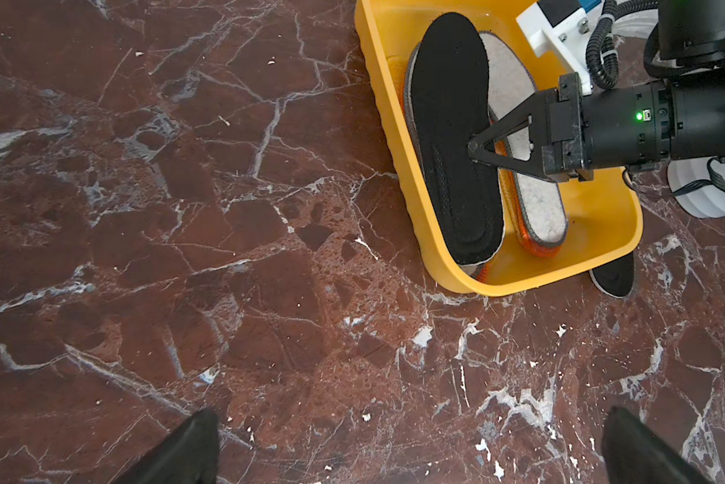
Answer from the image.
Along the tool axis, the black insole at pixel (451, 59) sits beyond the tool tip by 0.359 m.
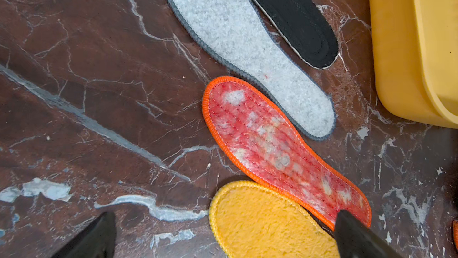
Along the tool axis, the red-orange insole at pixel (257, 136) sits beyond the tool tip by 0.122 m.
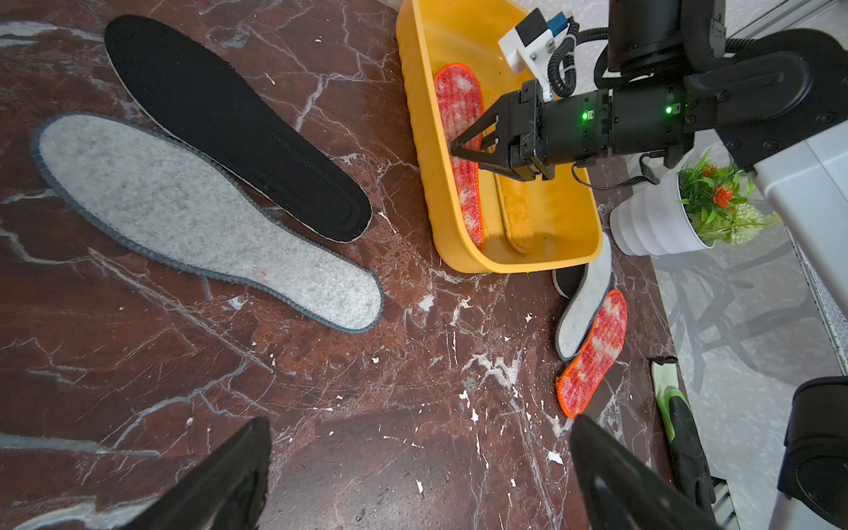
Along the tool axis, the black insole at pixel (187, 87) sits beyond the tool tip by 0.212 m.
